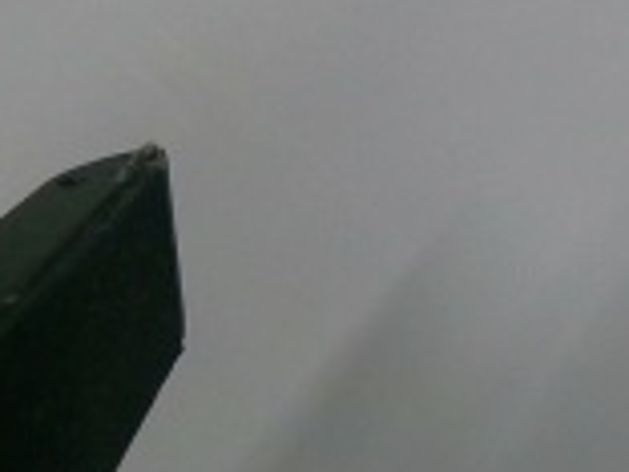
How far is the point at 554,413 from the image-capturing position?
12.4 cm

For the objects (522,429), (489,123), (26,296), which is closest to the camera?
(26,296)

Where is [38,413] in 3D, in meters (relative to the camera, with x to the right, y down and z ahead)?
(-0.021, 0.014, 0.075)

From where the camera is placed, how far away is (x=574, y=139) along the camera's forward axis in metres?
0.140

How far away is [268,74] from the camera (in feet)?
0.532

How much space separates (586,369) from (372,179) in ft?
0.154

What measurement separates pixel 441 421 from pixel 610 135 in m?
0.053

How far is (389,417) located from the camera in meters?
0.131

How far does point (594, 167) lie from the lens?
0.137 meters

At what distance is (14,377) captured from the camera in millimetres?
72

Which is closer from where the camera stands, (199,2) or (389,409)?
(389,409)

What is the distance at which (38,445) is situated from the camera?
0.076 metres

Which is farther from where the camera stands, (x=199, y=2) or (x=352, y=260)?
(x=199, y=2)

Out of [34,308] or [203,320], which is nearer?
[34,308]

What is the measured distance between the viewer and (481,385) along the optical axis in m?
0.129

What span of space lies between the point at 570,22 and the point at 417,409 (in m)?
0.073

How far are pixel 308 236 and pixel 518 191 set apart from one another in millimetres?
35

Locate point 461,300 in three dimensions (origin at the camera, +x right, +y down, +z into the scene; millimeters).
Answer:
(23, 10, 135)

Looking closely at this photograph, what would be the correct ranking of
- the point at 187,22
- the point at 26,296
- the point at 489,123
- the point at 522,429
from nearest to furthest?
the point at 26,296, the point at 522,429, the point at 489,123, the point at 187,22

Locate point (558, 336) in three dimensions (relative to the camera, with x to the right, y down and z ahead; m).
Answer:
(0.036, 0.015, 0.128)

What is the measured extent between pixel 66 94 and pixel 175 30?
0.023 m

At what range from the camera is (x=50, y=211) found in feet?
0.282
